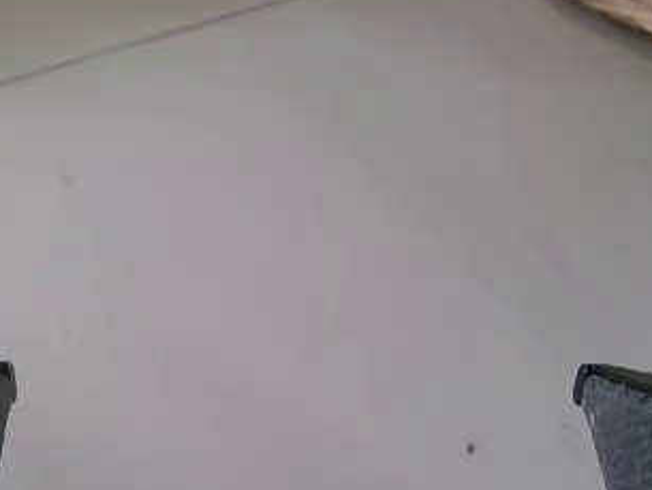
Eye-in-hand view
### How far into the scene is the spot at x=43, y=182, counting from the camera? Say it as you would aloud.
Twenty-four centimetres.

### please estimate depth for the spot at x=122, y=41
Say it as you would aloud.
Thirty-two centimetres.

### camera to the spot at x=631, y=390 longer than camera to the spot at x=646, y=41? Write 1 for yes and 0 for no.
0

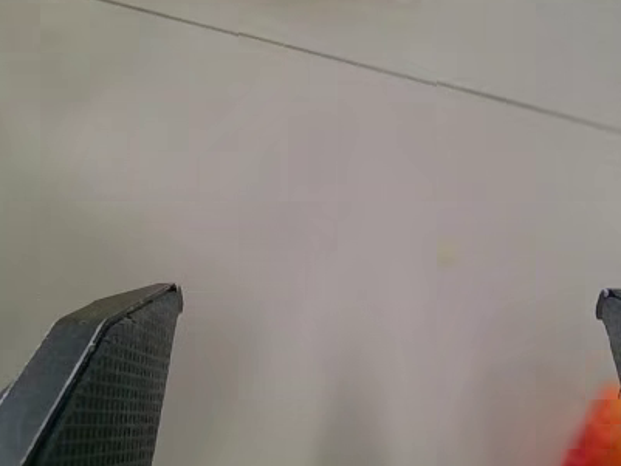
### How far into the scene is the spot at x=380, y=327, counting from the camera? Say it as you would aloud.
Twenty centimetres.

### please estimate depth for the spot at x=135, y=293
Say it as you would aloud.
Nine centimetres.

### camera to the spot at x=299, y=395 longer than camera to the spot at x=536, y=135? Write 1 for yes and 0 for no.
0

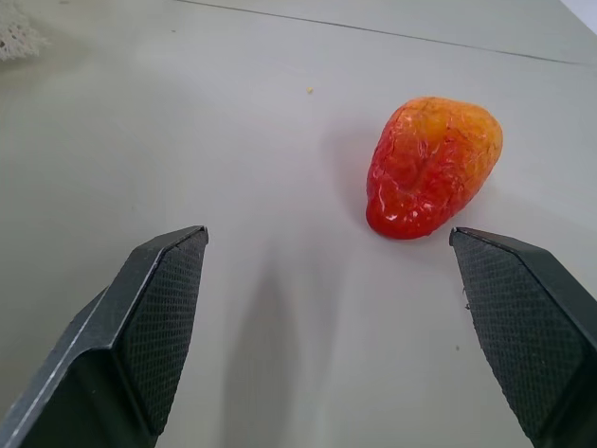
### How far into the scene is the spot at x=336, y=227, counting from the camera? Say it as you would aloud.
Sixteen centimetres.

### please estimate depth for the spot at x=249, y=397
Say it as you would aloud.
Eleven centimetres.

### camera to the spot at x=533, y=271 longer than camera to the spot at x=263, y=386? Write 1 for yes and 0 for no.
0

